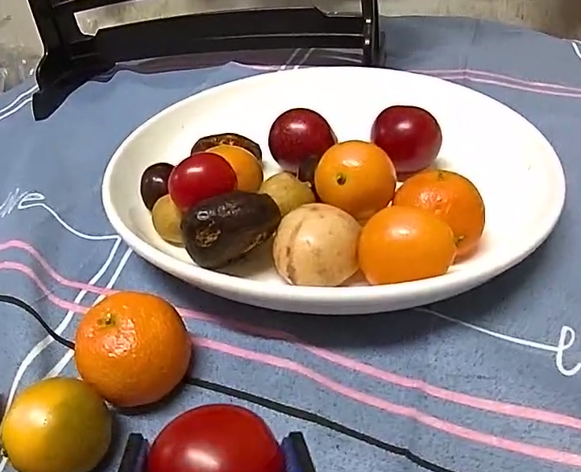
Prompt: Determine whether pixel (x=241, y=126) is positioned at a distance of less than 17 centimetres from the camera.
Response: no

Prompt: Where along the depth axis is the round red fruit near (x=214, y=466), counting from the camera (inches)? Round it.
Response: The depth is 4 inches.

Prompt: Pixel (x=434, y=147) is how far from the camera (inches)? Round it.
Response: About 11 inches.

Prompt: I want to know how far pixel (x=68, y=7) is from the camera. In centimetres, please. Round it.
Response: Depth: 47 centimetres.

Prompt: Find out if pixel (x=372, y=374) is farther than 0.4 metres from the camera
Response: no

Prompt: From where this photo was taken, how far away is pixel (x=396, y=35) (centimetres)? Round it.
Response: I'd estimate 50 centimetres.

